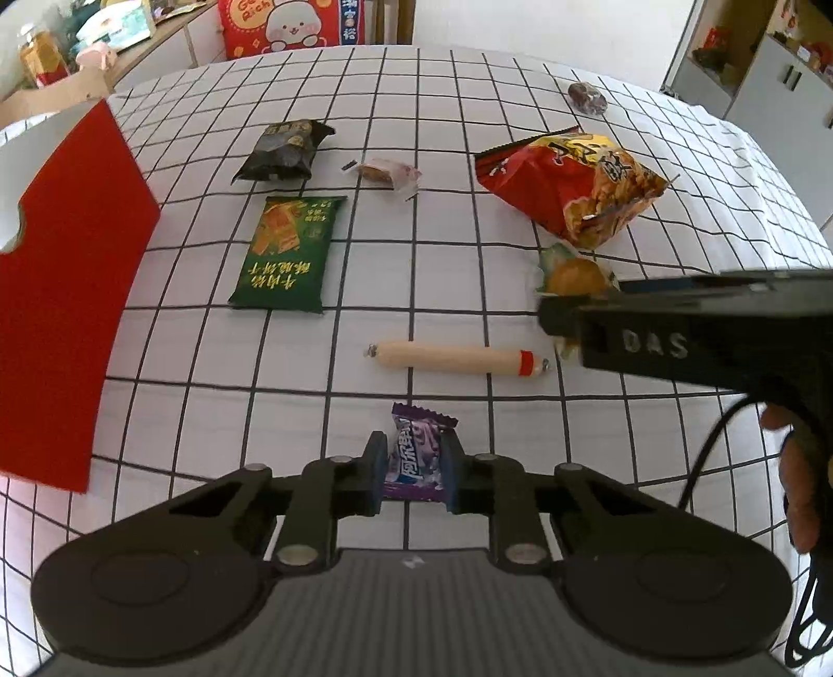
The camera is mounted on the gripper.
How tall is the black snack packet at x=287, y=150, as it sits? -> 1.1 inches
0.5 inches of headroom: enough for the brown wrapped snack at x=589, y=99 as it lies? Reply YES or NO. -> NO
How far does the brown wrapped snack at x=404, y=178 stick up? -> 0.7 inches
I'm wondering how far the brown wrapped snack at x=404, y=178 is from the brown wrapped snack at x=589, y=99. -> 9.1 inches
